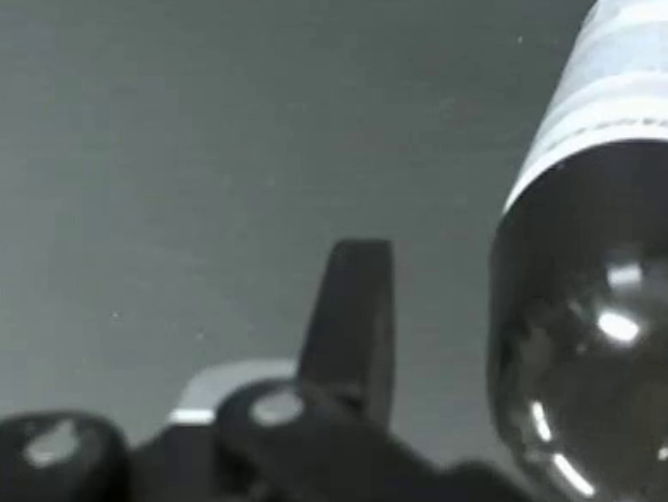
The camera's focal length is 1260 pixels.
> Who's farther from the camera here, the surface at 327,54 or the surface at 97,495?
surface at 327,54
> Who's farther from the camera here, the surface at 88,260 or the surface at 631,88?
surface at 88,260
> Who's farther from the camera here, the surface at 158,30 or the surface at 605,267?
surface at 158,30
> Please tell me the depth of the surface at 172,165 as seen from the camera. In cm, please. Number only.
40.4
